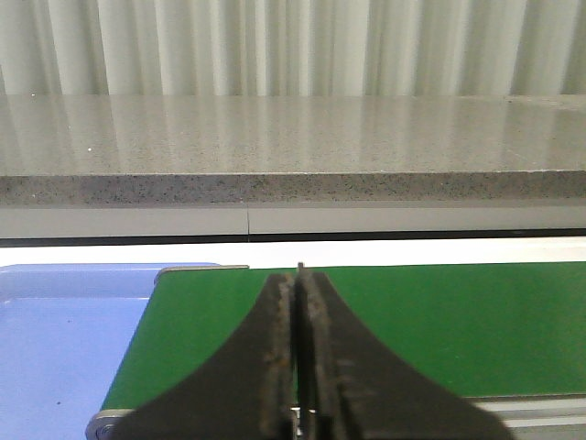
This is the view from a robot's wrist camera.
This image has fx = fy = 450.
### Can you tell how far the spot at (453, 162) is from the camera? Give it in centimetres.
59.3 cm

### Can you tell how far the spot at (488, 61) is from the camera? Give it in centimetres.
105.8 cm

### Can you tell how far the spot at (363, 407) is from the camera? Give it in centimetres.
6.2 cm

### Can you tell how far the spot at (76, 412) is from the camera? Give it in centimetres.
33.1 cm

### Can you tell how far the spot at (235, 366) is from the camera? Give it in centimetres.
7.4 cm

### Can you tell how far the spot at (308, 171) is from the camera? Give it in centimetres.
55.8 cm

